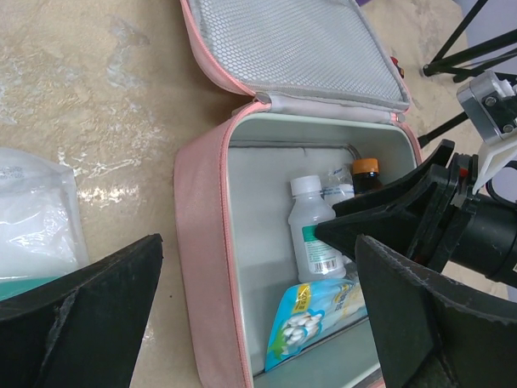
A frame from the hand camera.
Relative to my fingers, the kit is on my right.
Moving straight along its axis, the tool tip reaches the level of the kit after 19.8 centimeters.
